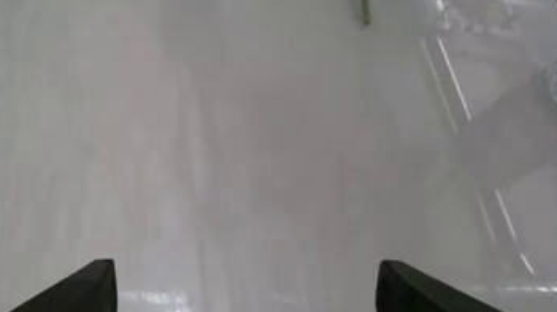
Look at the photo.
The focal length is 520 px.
farther one between the spot at pixel (345, 284) and the spot at pixel (169, 266) ... The spot at pixel (345, 284)
the spot at pixel (246, 227) distance from lens ... 22.3 cm
the spot at pixel (551, 217) camera range ... 32.8 cm
